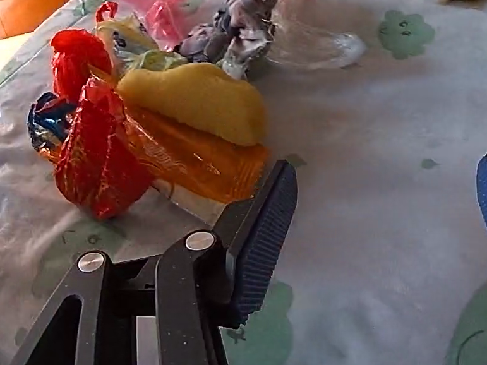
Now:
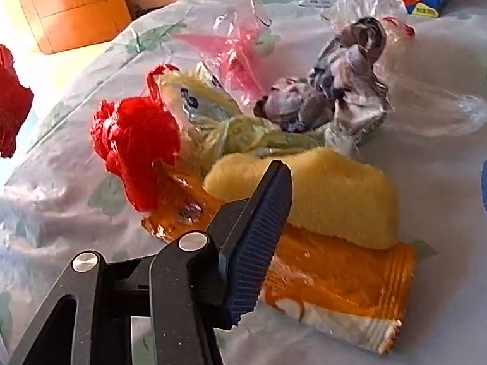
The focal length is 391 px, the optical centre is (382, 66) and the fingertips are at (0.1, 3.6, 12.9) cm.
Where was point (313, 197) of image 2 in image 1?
[190, 97]
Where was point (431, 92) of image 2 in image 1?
[316, 34]
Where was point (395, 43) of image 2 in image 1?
out of view
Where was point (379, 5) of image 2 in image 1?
out of view
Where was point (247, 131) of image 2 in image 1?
[160, 61]
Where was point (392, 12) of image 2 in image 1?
out of view
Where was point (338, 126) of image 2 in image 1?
[230, 56]
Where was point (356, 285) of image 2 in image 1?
[216, 173]
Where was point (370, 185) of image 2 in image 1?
[240, 89]
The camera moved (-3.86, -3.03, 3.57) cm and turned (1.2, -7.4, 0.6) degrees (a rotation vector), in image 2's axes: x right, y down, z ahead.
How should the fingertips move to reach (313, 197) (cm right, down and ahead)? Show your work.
Match in image 1: (190, 97)
Lens distortion: noticeable, but triangulation still works here
Without the rotation = (190, 97) rotated by (-1.2, 7.4, -0.6) degrees = (249, 105)
Shift in y = 105 - 197 = -92 px
Pixels from centre = 105 - 66 = 39 px
Depth = (focal length · move down - pixels from centre · move ahead) / shift = (391 · (-3.03) - 39 · 3.57) / (-92) = (-1184.73 - 139.23) / (-92) = -1323.96 / (-92) = 14.4 cm
Right of the camera ≈ -2.7 cm
Down from the camera ≈ 5.1 cm
Offset = (right, down, depth) - fingertips = (-2.7, 5.1, 14.4) - (0.1, 3.6, 12.9) = (-2.8, 1.5, 1.5) cm
Between the fingers? maybe
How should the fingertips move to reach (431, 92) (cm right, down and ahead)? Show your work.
Match in image 1: (316, 34)
Lens distortion: small
Without the rotation = (316, 34) rotated by (-1.2, 7.4, -0.6) degrees = (367, 43)
Shift in x = 367 - 431 = -64 px
Pixels from centre = 367 - 382 = -15 px
Depth = (focal length · move right - pixels from centre · move ahead) / shift = (391 · (-3.86) - (-15) · 3.57) / (-64) = (-1509.26 - (-53.55)) / (-64) = -1455.71 / (-64) = 22.7 cm
Right of the camera = (x - centre x) · depth / focal length = (431 - 382) · 22.7 / 391 = 2.8 cm
Down from the camera = (y - centre y) · depth / focal length = (92 - 66) · 22.7 / 391 = 1.5 cm
Offset = (right, down, depth) - fingertips = (2.8, 1.5, 22.7) - (0.1, 3.6, 12.9) = (2.7, -2.1, 9.8) cm
Between the fingers? no
